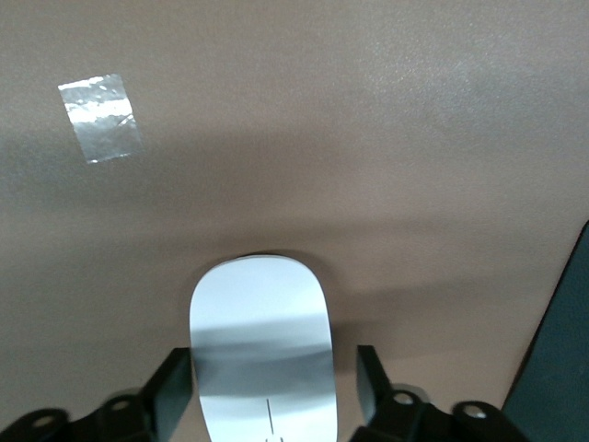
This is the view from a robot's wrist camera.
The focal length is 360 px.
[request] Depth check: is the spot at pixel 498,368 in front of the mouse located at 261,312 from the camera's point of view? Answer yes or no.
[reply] No
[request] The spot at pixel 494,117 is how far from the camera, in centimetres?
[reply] Its depth is about 14.5 cm.
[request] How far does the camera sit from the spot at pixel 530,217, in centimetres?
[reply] Estimated at 15.8 cm.
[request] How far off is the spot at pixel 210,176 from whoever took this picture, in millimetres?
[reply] It's roughly 145 mm from the lens.
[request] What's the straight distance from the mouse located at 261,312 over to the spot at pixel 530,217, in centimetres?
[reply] Straight line: 12.6 cm.
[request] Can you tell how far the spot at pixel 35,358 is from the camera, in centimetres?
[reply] Around 16.4 cm.
